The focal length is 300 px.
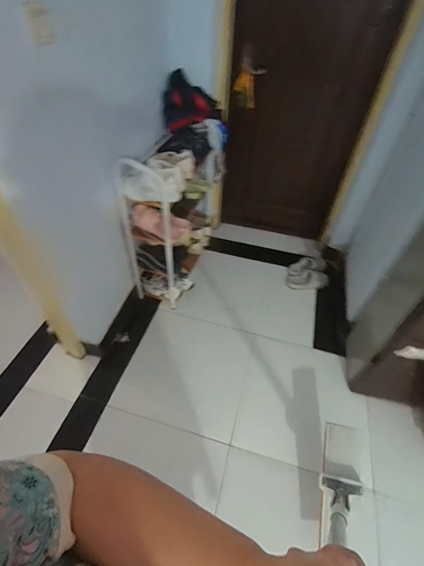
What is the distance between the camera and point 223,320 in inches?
69.02

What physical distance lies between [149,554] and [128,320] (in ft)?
4.989

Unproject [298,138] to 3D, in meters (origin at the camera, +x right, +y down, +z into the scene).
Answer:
(0.585, -0.973, 2.000)

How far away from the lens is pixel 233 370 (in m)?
1.575

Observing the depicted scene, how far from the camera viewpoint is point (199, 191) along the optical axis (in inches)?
66.99

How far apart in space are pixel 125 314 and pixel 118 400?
19.46 inches

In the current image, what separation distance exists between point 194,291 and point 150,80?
3.509 ft

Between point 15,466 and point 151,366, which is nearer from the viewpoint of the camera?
point 15,466

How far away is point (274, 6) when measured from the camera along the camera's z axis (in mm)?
1487

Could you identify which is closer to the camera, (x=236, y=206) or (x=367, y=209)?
(x=367, y=209)

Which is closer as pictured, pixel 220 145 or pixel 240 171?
pixel 220 145

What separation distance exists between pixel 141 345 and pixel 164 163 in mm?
921

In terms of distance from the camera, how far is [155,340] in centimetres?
160.7

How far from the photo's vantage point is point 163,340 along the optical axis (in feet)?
5.299

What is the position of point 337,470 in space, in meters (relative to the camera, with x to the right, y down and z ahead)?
(0.442, 0.660, 1.046)

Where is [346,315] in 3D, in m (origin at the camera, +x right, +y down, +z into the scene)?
(0.744, 0.181, 1.641)

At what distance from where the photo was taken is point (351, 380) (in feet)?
4.715

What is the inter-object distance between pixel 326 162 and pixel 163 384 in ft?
5.795

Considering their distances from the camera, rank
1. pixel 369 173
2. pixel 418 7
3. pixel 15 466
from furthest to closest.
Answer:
pixel 369 173, pixel 418 7, pixel 15 466

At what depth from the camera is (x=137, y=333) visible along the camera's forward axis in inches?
64.21

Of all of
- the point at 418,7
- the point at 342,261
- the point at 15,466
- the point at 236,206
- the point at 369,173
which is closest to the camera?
the point at 15,466

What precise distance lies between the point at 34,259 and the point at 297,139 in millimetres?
1829

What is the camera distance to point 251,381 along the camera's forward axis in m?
1.536
